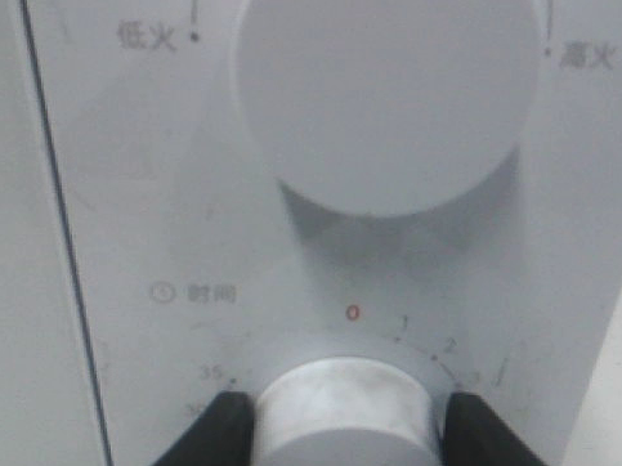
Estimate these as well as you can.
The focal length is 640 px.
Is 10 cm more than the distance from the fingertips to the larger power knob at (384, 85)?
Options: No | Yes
Yes
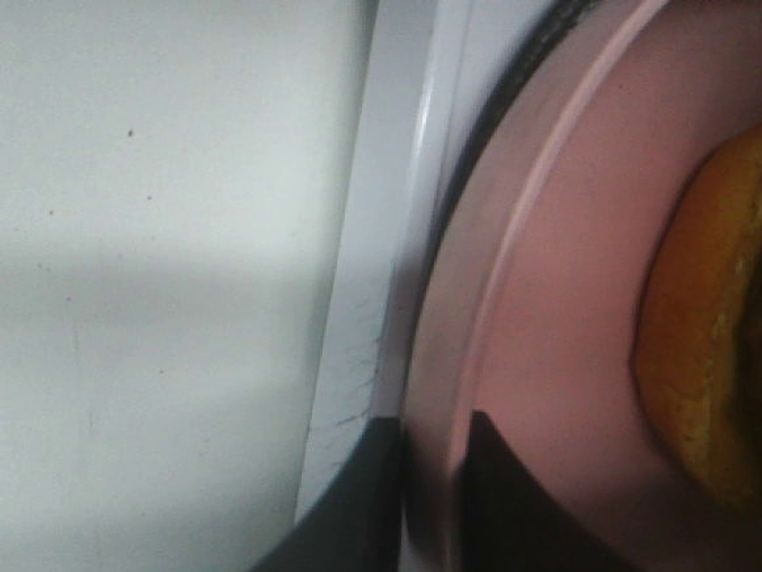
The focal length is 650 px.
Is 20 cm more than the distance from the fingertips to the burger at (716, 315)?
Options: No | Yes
Yes
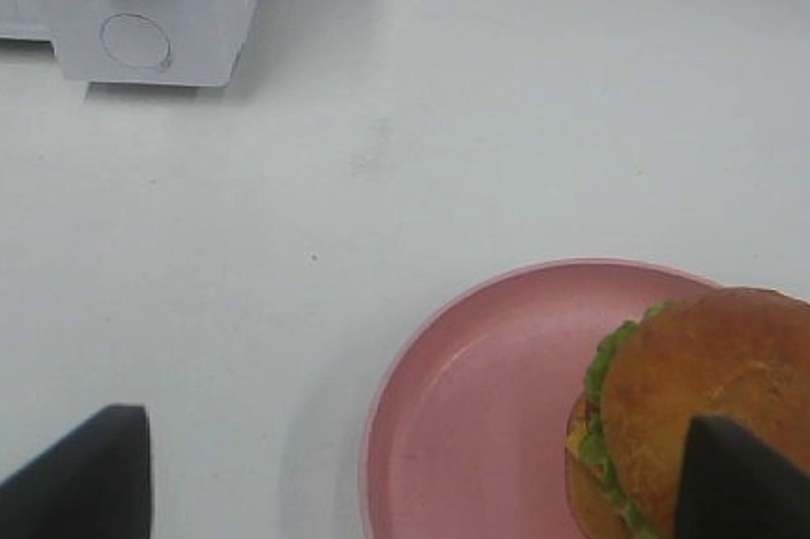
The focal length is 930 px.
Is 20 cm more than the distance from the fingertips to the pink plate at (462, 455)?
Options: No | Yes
No
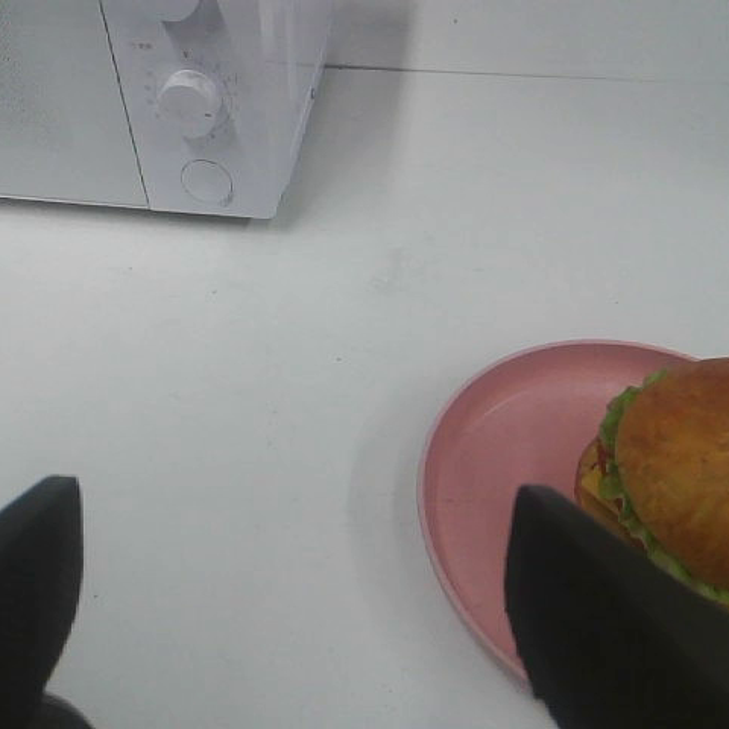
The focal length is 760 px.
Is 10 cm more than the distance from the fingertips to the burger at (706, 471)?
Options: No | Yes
No
